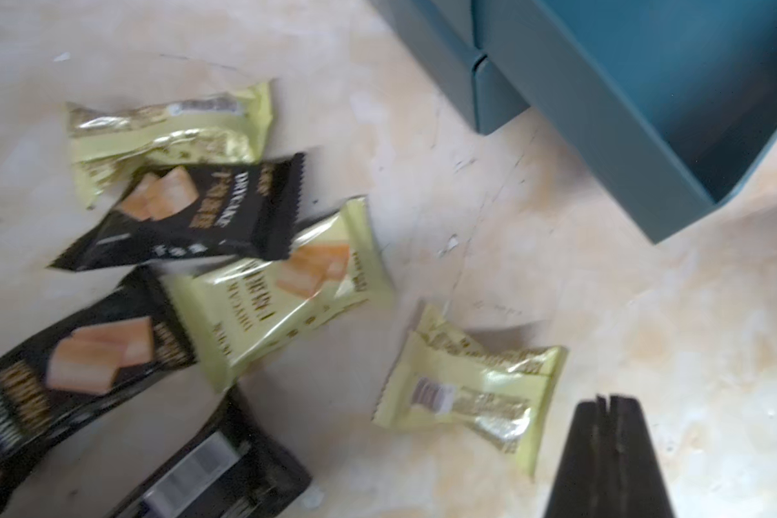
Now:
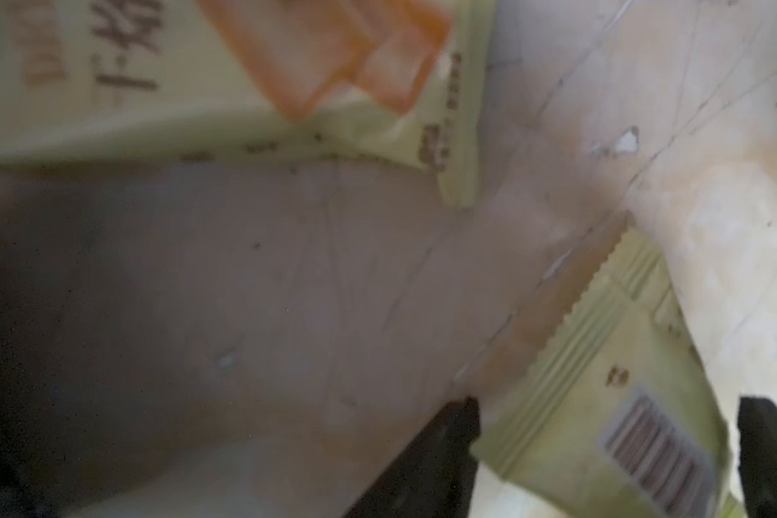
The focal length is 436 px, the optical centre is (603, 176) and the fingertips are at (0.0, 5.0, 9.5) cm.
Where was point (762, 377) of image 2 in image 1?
[595, 303]
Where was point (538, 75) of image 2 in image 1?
[400, 242]
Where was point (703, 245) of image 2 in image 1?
[517, 260]
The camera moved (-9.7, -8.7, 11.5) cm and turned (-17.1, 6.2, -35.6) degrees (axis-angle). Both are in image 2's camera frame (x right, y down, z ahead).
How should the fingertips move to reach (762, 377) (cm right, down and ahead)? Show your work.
Match in image 1: (595, 303)
Lens distortion: small
Corrected for the turn = (595, 303) rotated by (17.1, -6.2, 35.6) degrees = (519, 136)
Parallax in x = 519 − 762 = -243 px
Pixels from centre = 519 − 603 = -84 px
Depth = (focal length × move right − pixels from centre × move ahead) ÷ parallax = (436 × (-9.7) − (-84) × 11.5) ÷ (-243) = (-4229.2 − (-966)) ÷ (-243) = -3263.2 ÷ (-243) = 13.4 cm
Right of the camera ≈ 4.9 cm
Down from the camera ≈ 5.8 cm
From the fingertips = (right, down, depth) − fingertips = (4.9, 5.8, 13.4) − (0.0, 5.0, 9.5) = (4.9, 0.8, 3.9) cm
Between the fingers? no
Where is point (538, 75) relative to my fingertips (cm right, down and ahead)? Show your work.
Match in image 1: (400, 242)
Lens distortion: small
Corrected for the turn = (400, 242) rotated by (17.1, -6.2, 35.6) degrees = (372, -42)
Parallax in x = 372 − 538 = -166 px
Pixels from centre = 372 − 603 = -231 px
Depth = (focal length × move right − pixels from centre × move ahead) ÷ parallax = (436 × (-9.7) − (-231) × 11.5) ÷ (-166) = (-4229.2 − (-2656.5)) ÷ (-166) = -1572.7 ÷ (-166) = 9.5 cm
Right of the camera = (x − centre x) × depth ÷ focal length = (538 − 603) × 9.5 ÷ 436 = -1.4 cm
Down from the camera = (y − centre y) × depth ÷ focal length = (75 − 176) × 9.5 ÷ 436 = -2.2 cm
From the fingertips = (right, down, depth) − fingertips = (-1.4, -2.2, 9.5) − (0.0, 5.0, 9.5) = (-1.4, -7.2, 0.0) cm
Between the fingers? no
